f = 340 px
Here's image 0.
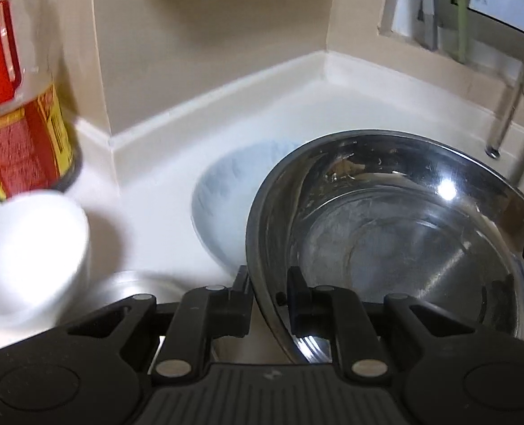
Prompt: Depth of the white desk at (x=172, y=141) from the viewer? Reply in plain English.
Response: 379 millimetres from the camera.

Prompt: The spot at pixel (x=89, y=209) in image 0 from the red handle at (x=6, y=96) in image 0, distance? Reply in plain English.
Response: I'd say 148 millimetres.

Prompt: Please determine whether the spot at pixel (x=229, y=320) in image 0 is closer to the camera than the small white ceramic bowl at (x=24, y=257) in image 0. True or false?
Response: True.

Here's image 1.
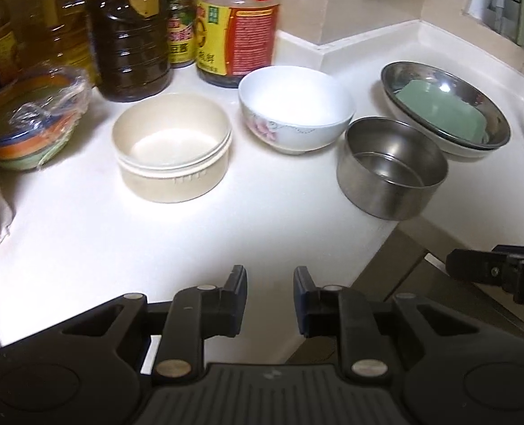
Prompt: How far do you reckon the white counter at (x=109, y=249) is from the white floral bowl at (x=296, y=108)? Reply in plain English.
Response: It comes to 259 millimetres.

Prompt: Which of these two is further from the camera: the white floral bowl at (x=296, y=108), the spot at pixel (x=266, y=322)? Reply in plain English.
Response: The white floral bowl at (x=296, y=108) is the more distant one.

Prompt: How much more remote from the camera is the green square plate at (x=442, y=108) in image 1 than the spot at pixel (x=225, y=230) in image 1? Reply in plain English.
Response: The green square plate at (x=442, y=108) in image 1 is 160 millimetres farther back.

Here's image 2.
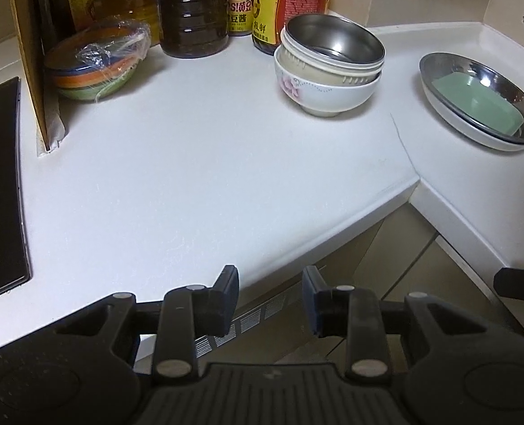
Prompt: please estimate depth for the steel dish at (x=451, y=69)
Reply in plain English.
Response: I'd estimate 437 millimetres.

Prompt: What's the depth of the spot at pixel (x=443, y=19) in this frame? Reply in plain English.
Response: 521 millimetres from the camera.

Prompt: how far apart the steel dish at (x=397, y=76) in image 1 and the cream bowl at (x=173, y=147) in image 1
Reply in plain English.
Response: It's about 341 millimetres.

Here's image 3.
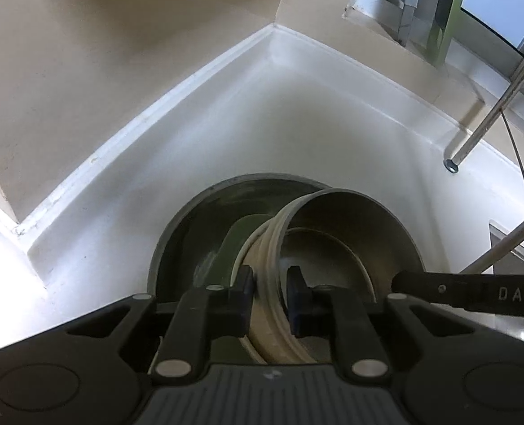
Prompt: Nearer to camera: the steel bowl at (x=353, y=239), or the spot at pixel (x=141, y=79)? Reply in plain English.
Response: I'd say the steel bowl at (x=353, y=239).

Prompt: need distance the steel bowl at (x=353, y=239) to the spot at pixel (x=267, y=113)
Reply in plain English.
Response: Approximately 272 millimetres.

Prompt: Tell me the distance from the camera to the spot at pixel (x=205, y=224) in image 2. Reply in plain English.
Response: 290 millimetres or so.

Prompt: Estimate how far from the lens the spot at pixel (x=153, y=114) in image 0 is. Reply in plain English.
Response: Roughly 352 millimetres from the viewpoint.

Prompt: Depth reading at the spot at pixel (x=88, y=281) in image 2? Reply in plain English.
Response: Looks like 250 millimetres.

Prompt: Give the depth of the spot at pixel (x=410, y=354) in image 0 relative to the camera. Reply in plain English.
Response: Roughly 71 millimetres.

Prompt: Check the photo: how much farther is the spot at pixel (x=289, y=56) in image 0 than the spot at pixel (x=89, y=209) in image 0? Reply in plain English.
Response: by 191 millimetres

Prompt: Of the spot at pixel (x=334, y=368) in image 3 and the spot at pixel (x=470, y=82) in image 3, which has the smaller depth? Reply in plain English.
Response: The nearer one is the spot at pixel (x=334, y=368) in image 3.

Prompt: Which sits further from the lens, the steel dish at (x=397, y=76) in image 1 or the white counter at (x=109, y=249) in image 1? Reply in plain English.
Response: The steel dish lies farther out.

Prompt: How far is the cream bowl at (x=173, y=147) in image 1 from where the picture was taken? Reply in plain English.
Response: About 360 millimetres from the camera.

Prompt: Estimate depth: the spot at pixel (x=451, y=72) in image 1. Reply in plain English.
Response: That's 614 millimetres.

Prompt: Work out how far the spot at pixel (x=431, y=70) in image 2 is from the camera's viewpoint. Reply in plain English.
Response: 420 millimetres from the camera.

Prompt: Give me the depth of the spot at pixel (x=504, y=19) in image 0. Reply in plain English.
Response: The depth is 475 millimetres.

